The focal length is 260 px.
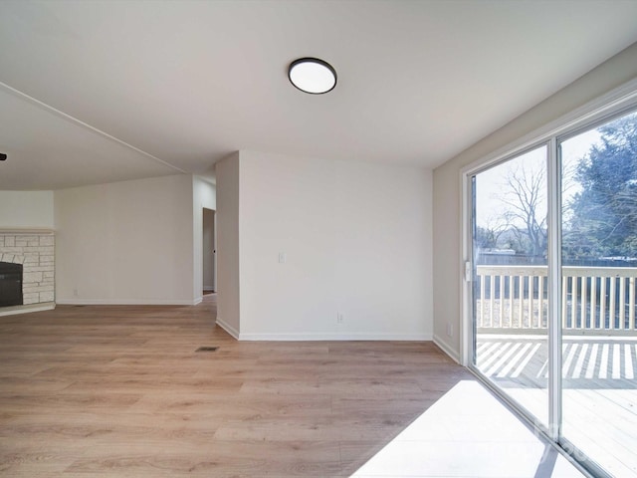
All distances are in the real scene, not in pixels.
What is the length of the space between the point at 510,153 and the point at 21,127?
463 centimetres

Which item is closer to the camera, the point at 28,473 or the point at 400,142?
the point at 28,473

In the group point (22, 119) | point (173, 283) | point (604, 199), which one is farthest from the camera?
point (173, 283)

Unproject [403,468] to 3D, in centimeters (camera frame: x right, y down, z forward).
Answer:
(48, 129, 148)

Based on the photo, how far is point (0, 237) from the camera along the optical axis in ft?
15.2

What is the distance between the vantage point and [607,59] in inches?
52.3

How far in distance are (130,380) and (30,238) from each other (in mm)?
4633

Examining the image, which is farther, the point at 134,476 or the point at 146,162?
the point at 146,162

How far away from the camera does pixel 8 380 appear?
93.2 inches

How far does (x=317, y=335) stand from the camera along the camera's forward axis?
3340mm

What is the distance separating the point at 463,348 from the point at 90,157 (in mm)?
5327

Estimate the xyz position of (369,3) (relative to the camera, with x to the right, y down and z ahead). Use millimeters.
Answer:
(236, -1085, 1215)

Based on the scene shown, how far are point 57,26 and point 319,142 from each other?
2.02m

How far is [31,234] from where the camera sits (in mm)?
4891

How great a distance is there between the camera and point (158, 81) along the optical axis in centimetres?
197

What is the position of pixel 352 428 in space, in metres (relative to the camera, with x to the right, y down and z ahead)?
(0.23, 1.29, 1.79)

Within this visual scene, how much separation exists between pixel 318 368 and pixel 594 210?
2.39 metres

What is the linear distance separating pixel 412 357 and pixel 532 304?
1.33 metres

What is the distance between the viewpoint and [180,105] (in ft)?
7.54

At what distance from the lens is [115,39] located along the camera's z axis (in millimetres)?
1581

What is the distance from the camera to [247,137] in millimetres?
2895

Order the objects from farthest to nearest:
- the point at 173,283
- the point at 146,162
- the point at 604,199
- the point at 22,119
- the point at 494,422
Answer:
the point at 173,283 > the point at 146,162 > the point at 22,119 > the point at 494,422 > the point at 604,199
